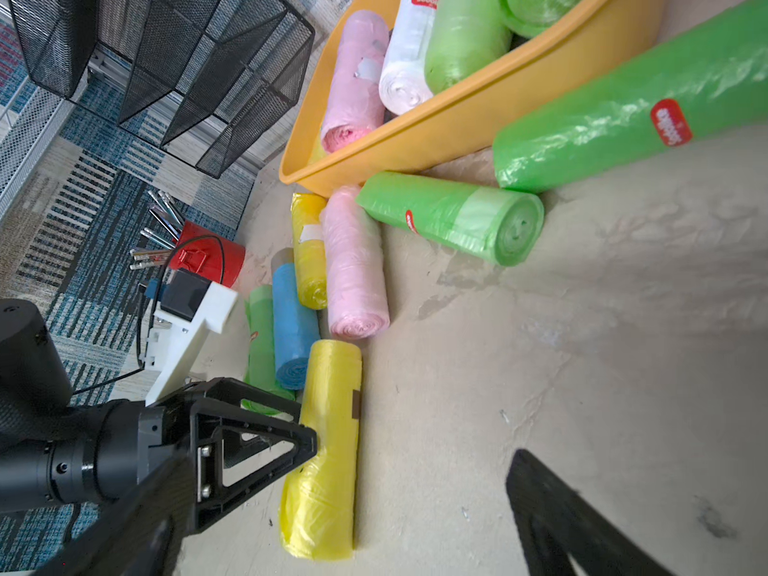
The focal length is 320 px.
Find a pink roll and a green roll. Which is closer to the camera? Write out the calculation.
Pink roll: pixel (359, 308), depth ≈ 25.1 cm
Green roll: pixel (484, 221), depth ≈ 18.8 cm
Comparison: 18.8 < 25.1
Closer: green roll
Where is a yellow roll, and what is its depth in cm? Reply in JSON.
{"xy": [317, 502], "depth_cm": 21.4}
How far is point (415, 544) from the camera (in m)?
0.193
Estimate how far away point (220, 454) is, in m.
0.206
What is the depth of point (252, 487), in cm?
20.8
